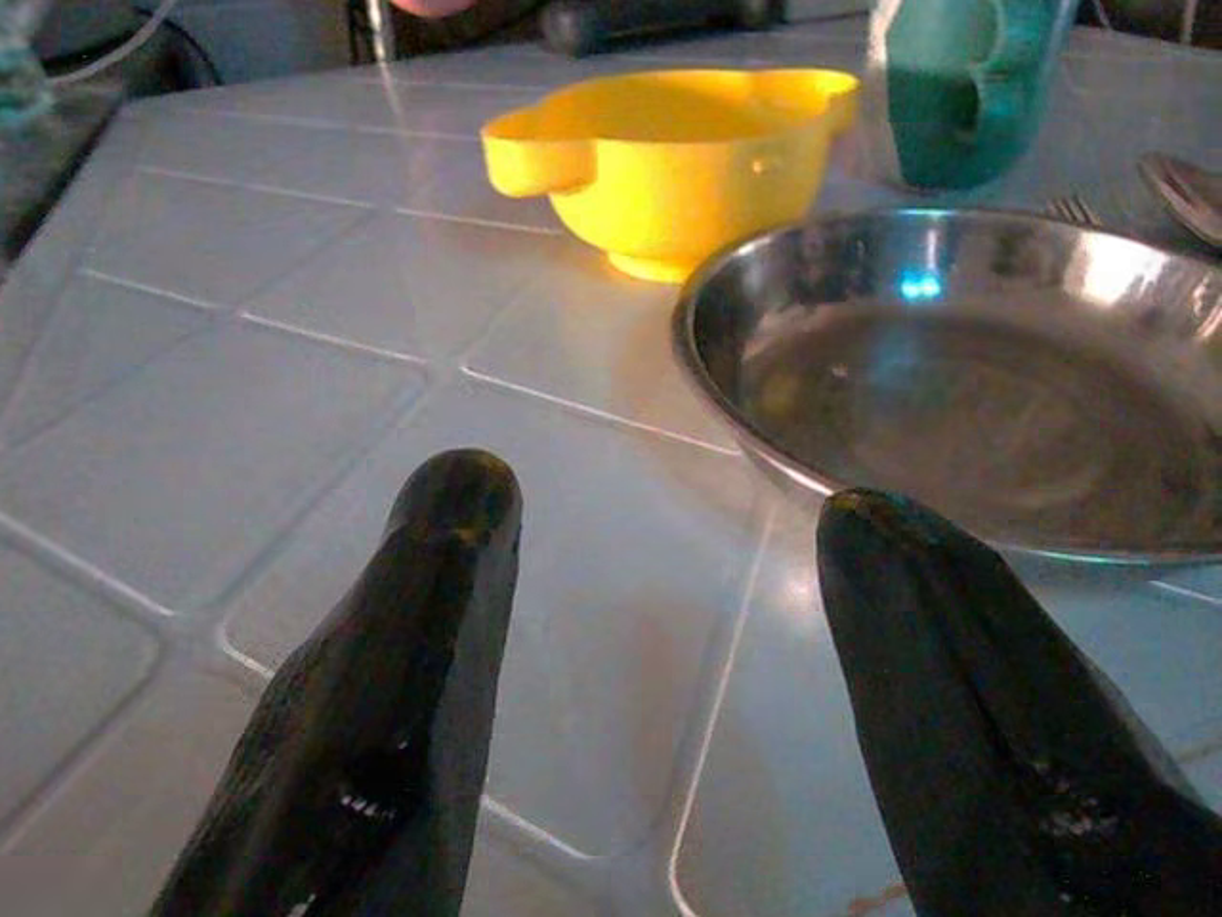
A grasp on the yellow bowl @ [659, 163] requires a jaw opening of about 11 cm.
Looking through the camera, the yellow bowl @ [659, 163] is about 23 cm away.
